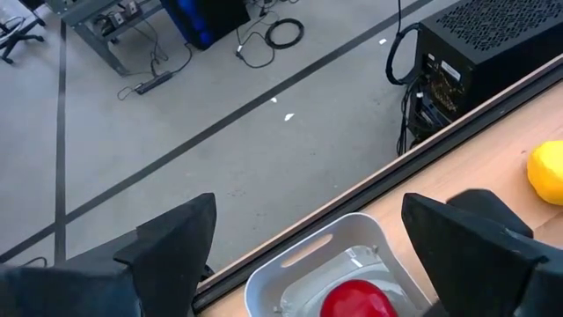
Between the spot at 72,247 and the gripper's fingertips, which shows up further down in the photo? The spot at 72,247.
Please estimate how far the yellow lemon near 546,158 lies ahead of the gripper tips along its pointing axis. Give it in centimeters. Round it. 17 cm.
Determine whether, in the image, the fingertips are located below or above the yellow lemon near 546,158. Below.
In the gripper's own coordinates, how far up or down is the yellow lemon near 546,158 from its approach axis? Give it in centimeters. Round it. Down 4 cm.
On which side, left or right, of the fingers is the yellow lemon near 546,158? Right.
